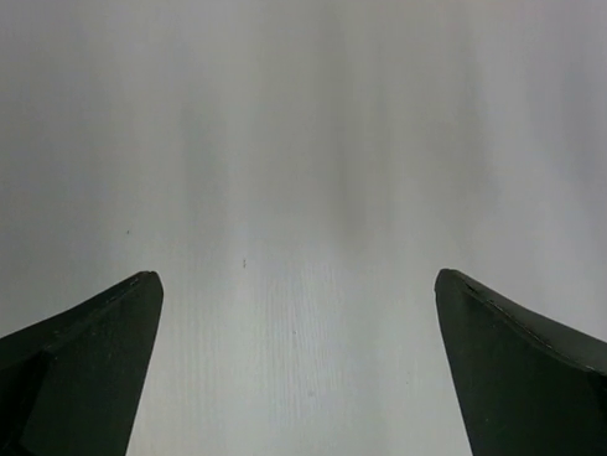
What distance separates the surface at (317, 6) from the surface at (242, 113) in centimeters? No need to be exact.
11 cm.
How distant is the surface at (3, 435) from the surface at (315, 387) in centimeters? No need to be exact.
32 cm.
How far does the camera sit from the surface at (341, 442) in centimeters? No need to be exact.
38 cm.
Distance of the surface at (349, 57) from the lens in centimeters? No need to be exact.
39 cm.
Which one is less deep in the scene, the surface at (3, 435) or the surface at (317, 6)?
The surface at (3, 435).
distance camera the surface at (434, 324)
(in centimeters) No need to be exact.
42 cm.
